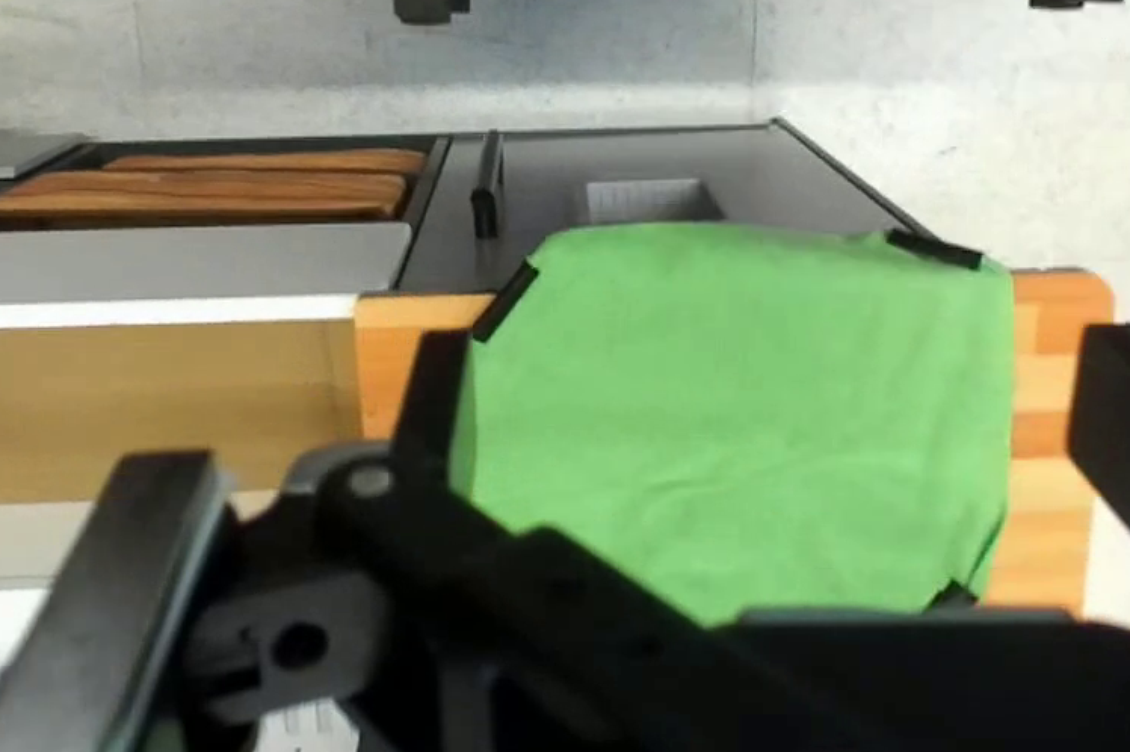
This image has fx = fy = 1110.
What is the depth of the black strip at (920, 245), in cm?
55.5
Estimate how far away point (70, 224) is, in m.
0.796
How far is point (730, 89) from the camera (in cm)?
110.7
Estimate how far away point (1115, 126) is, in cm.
111.3
